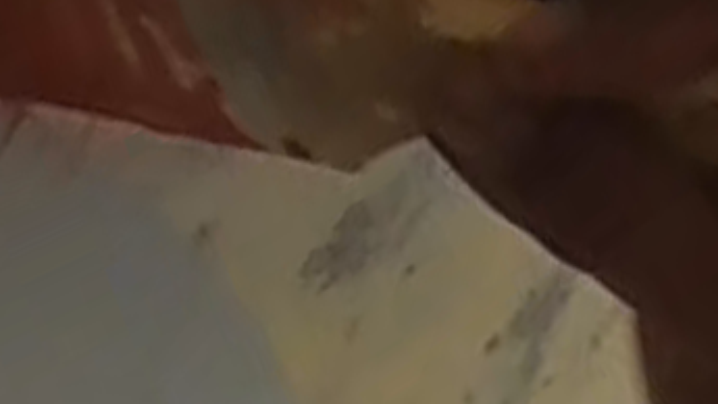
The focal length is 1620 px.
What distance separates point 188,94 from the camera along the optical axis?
0.894 feet

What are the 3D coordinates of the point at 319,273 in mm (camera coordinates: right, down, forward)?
(-9, 16, 369)

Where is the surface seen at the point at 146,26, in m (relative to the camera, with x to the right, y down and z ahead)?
(-0.034, -0.028, 0.262)

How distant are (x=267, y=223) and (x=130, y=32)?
0.093 m

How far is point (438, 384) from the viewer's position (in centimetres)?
41.1

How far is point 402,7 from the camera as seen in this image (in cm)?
23.5

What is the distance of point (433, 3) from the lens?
0.234m

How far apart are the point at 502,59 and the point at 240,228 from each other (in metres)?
0.131

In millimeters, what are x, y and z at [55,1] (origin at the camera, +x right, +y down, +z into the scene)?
(-48, -32, 263)

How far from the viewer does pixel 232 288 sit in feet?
1.156

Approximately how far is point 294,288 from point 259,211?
2.8 cm

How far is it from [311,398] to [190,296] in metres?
0.052

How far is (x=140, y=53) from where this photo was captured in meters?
0.267

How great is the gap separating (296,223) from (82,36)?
0.326ft

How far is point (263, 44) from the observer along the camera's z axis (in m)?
0.255

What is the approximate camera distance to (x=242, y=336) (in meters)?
0.362

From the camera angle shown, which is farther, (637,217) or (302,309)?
(302,309)

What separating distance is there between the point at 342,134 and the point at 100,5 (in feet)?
0.144

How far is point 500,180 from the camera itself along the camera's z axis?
0.773 feet
